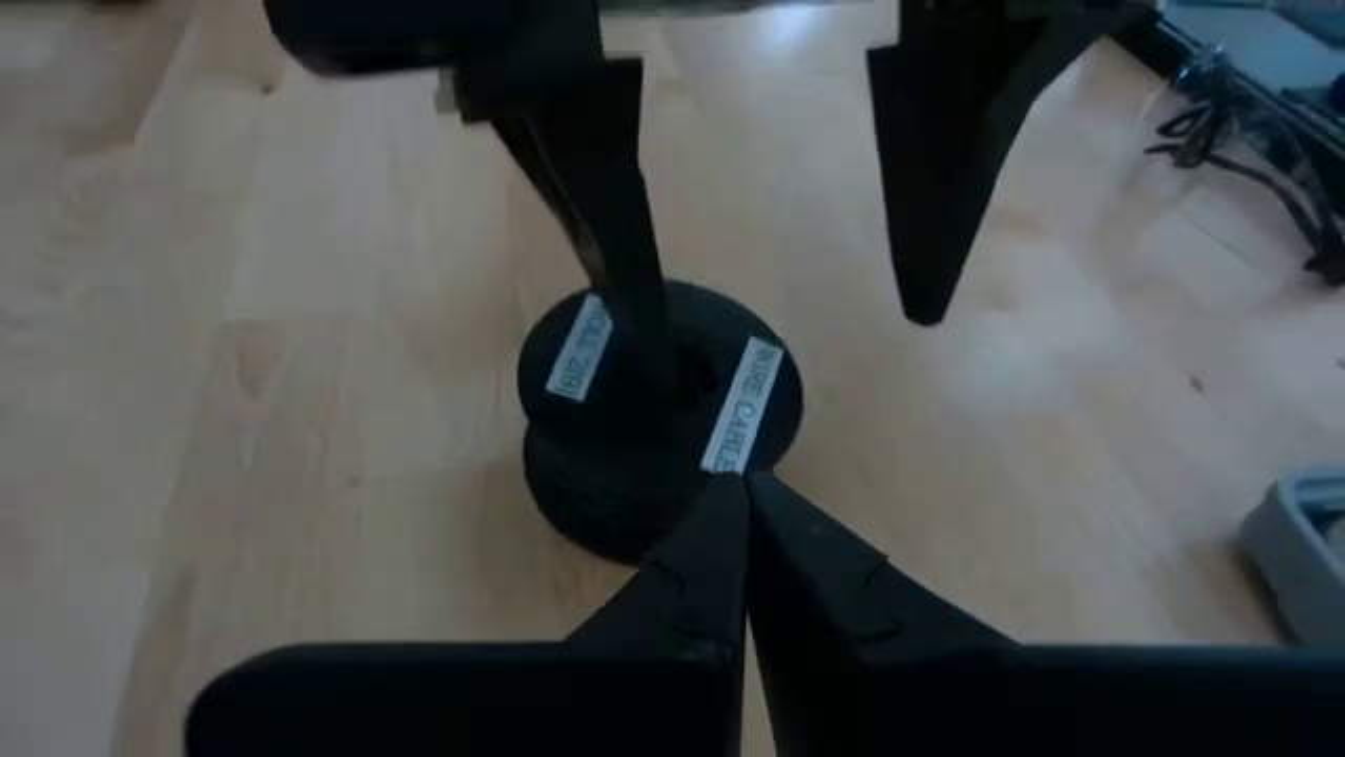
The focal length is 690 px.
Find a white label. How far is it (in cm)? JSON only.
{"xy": [753, 379], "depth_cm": 16.5}
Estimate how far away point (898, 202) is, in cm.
18.2
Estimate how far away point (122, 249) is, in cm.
21.0
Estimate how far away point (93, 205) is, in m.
0.220
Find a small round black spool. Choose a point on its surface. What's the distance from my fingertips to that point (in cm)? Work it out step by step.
Where the fingertips would meet: pixel (746, 499), depth ≈ 10.9 cm
Small round black spool: pixel (614, 444), depth ≈ 14.9 cm
Forward = object depth − fingertip depth = 14.9 − 10.9 = 4.0 cm
Right of the fingertips ≈ -2.5 cm
Down from the fingertips ≈ -0.5 cm
Total distance = √(forward² + right² + down²) = √(4.0² + (-2.5)² + (-0.5)²) = 4.7 cm
